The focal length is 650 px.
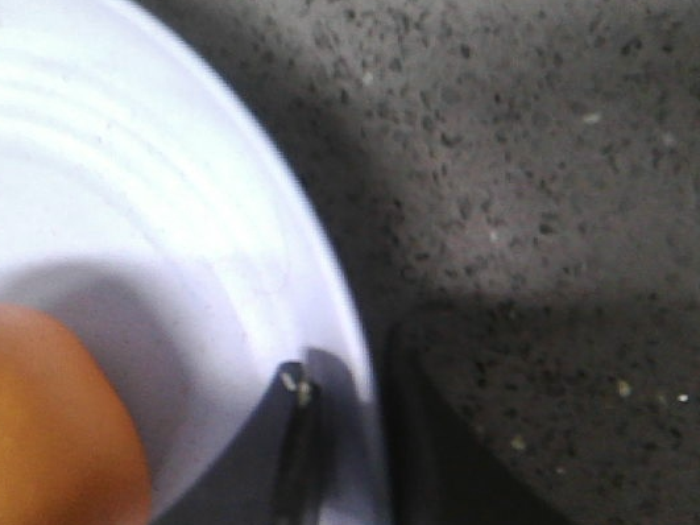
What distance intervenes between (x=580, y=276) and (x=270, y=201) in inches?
2.38

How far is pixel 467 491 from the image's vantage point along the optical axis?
75 mm

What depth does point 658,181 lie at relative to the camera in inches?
4.79

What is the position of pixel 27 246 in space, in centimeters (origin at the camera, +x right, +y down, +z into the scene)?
(-7.2, -0.4, 14.5)

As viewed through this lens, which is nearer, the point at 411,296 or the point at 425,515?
the point at 425,515

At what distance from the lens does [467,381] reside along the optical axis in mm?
129

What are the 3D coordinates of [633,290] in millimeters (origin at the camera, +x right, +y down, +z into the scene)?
(52, 5, 123)

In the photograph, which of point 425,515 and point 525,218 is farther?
point 525,218

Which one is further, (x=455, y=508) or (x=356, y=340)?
(x=356, y=340)

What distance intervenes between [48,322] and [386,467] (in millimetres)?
74

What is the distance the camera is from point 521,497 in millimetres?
73

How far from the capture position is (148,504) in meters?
0.130

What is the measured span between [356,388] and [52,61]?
90 mm

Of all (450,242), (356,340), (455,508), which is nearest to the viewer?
(455,508)

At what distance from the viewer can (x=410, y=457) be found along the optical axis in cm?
8.7

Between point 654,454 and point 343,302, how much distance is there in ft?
0.208

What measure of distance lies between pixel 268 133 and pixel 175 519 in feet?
0.286

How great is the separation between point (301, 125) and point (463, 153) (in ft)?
0.113

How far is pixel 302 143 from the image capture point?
0.137 metres

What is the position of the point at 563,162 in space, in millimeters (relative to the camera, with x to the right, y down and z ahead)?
(41, -19, 125)

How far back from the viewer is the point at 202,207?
130 mm

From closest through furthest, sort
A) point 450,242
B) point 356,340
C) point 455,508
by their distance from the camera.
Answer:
point 455,508
point 356,340
point 450,242

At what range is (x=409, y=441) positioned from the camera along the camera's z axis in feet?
0.290
